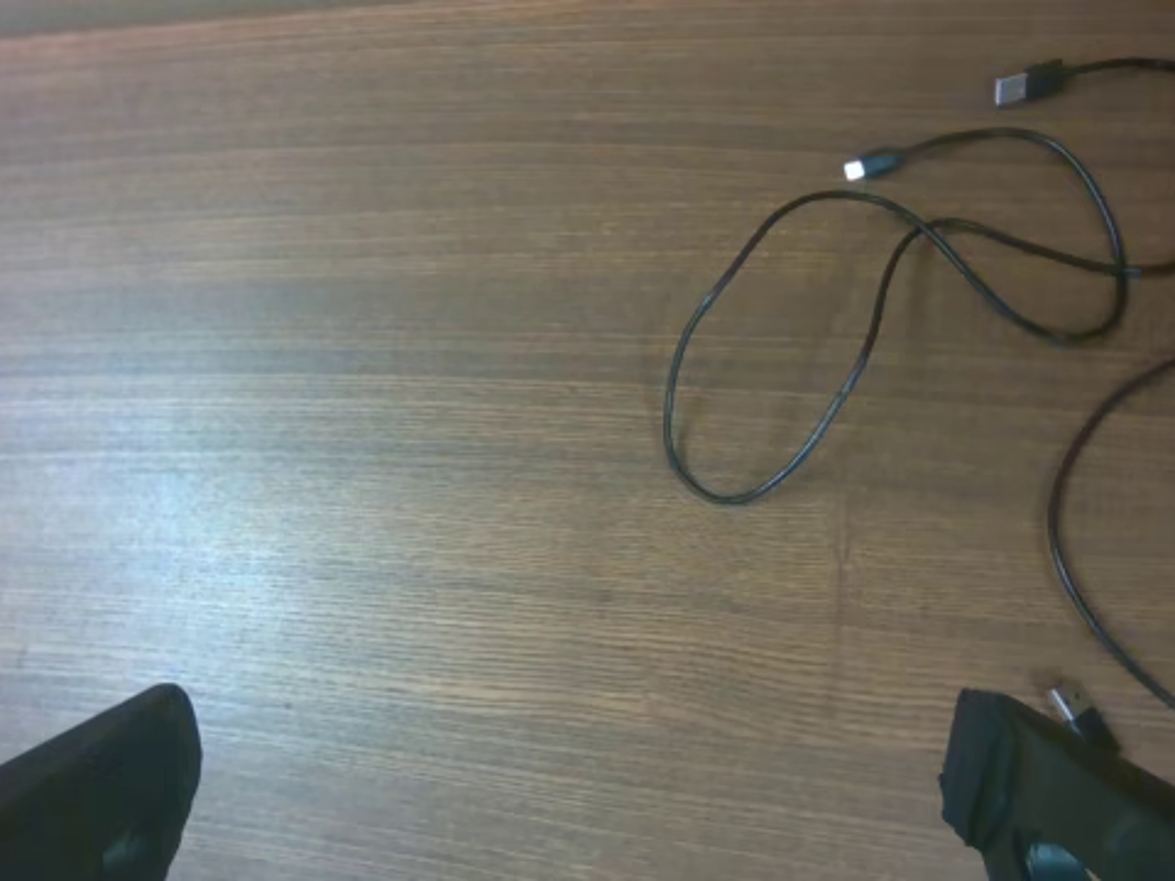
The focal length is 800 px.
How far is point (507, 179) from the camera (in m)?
0.416
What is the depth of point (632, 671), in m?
0.333
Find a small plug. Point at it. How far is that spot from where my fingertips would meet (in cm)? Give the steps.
Where the fingertips would meet: at (582, 730), depth ≈ 9.5 cm
Small plug: at (1036, 84), depth ≈ 37.9 cm
Forward = object depth - fingertip depth = 37.9 - 9.5 = 28.4 cm
Right of the fingertips ≈ 21.9 cm
Down from the fingertips ≈ -20.6 cm
Distance = √(forward² + right² + down²) = √(28.4² + 21.9² + (-20.6)²) = 41.4 cm
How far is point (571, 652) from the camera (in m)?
0.340
